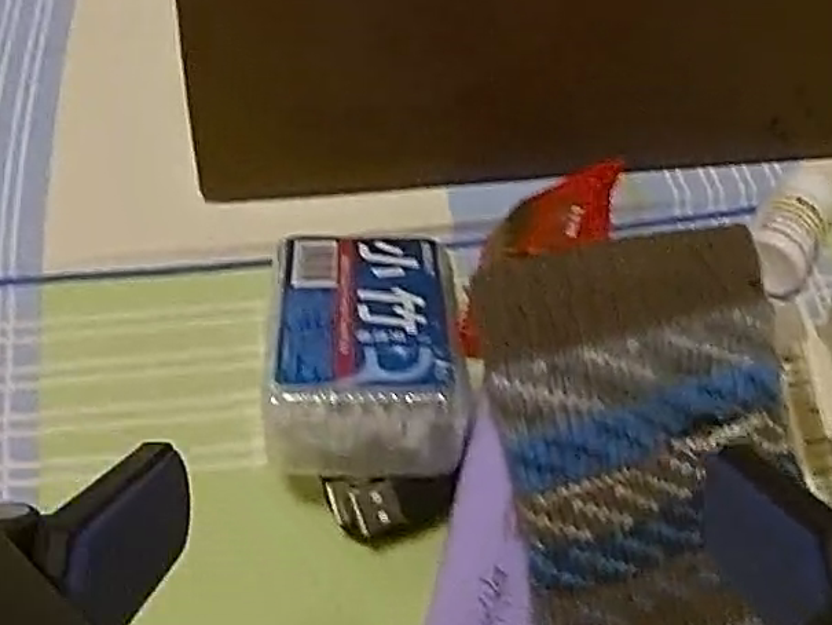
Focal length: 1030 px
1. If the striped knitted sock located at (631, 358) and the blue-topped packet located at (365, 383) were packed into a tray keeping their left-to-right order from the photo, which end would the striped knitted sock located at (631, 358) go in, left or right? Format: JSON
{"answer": "right"}
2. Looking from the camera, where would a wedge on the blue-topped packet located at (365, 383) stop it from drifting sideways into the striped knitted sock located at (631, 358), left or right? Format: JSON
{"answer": "right"}
